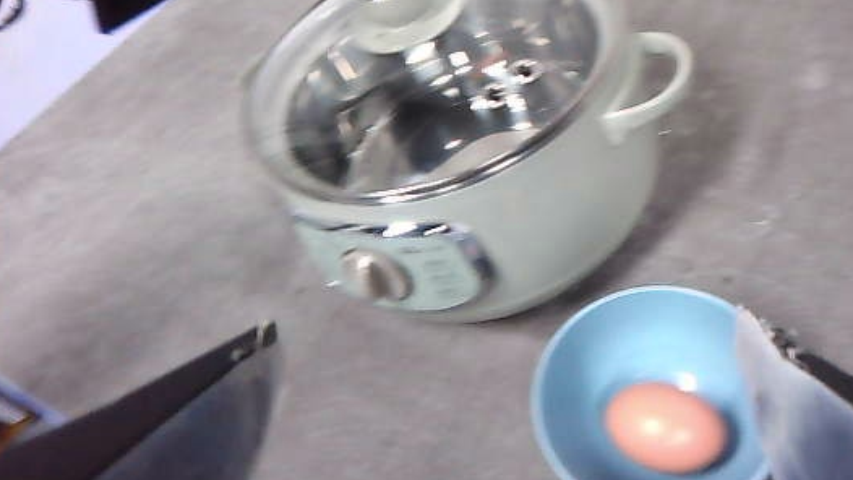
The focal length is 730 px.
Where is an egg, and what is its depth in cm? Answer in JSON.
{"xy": [668, 424], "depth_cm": 35.4}
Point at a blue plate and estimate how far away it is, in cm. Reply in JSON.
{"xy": [571, 462], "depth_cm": 35.1}
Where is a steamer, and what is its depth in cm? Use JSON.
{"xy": [521, 221], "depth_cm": 38.7}
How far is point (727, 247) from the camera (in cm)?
45.8
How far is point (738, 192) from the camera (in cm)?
48.3
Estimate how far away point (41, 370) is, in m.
0.54
